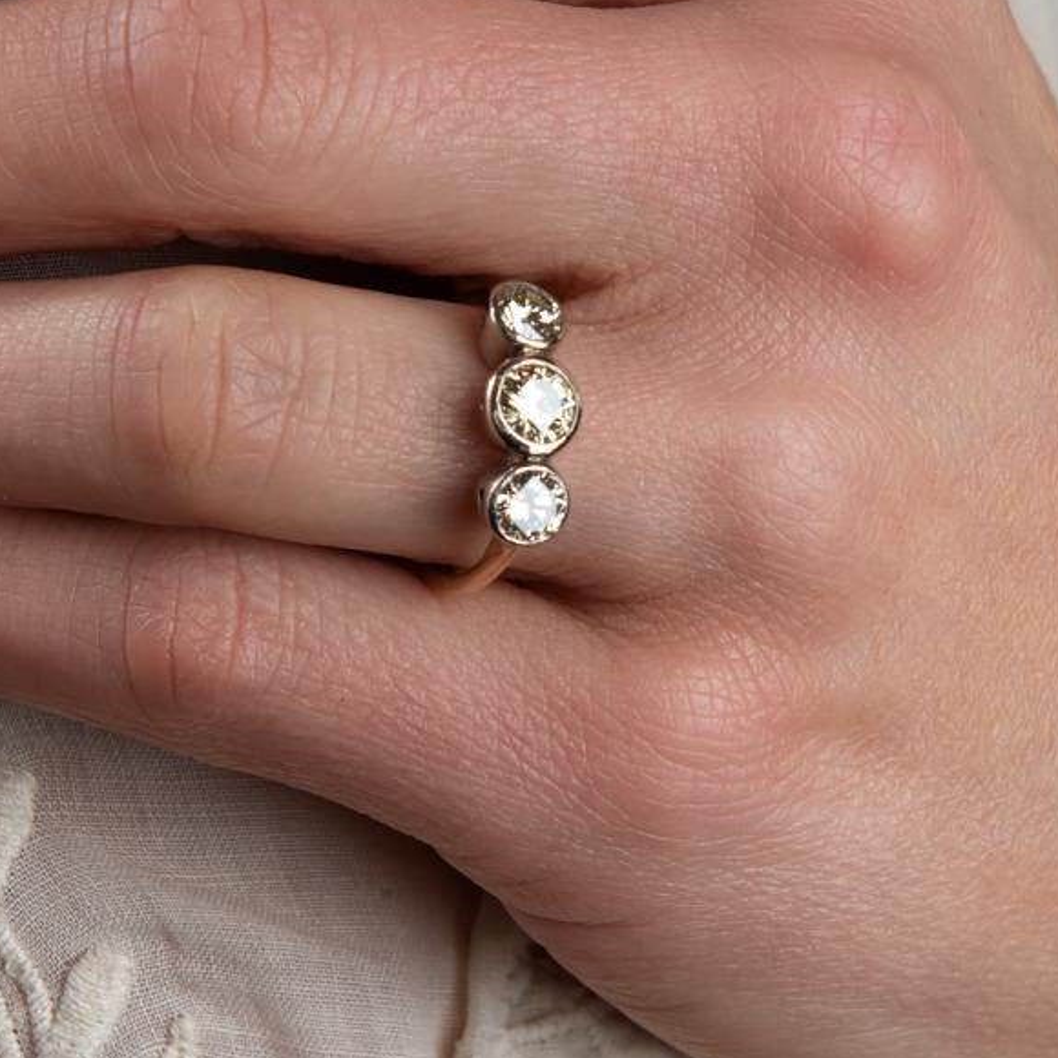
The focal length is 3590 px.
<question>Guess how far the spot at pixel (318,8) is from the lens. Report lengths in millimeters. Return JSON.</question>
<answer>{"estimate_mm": 220}</answer>
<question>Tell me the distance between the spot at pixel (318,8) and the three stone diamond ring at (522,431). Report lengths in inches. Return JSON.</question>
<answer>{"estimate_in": 1.1}</answer>
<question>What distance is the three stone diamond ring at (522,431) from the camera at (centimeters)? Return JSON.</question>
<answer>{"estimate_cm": 22.1}</answer>
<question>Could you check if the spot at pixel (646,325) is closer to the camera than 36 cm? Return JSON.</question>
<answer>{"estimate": true}</answer>
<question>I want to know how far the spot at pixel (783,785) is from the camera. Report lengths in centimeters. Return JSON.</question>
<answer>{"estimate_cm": 23.6}</answer>
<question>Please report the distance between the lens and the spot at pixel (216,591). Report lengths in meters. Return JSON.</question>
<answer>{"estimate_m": 0.225}</answer>
